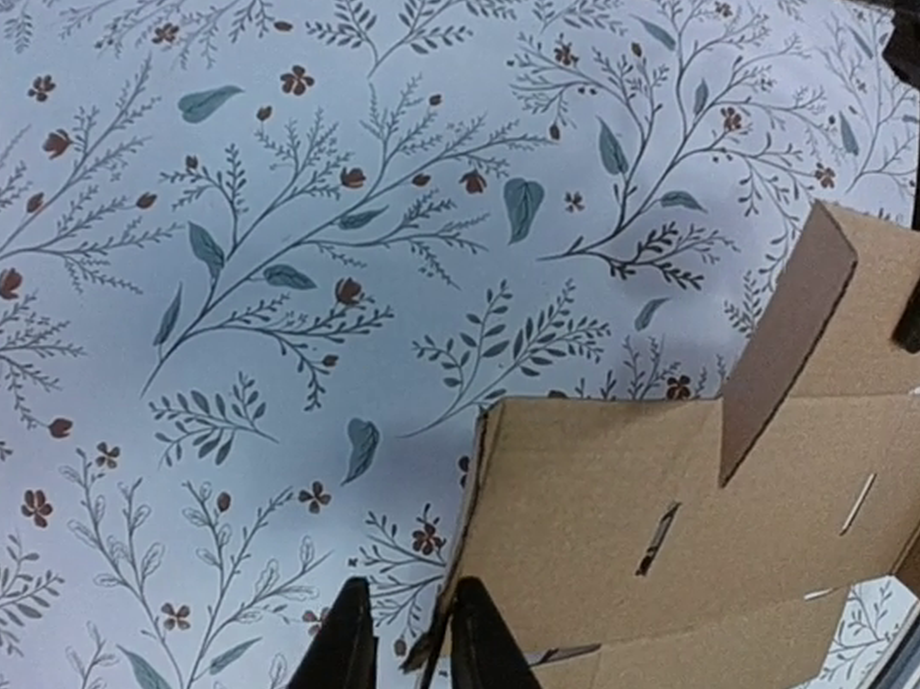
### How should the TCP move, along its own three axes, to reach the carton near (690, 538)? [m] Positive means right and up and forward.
0.086, -0.047, 0.052

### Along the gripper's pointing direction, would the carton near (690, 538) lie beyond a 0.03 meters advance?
yes

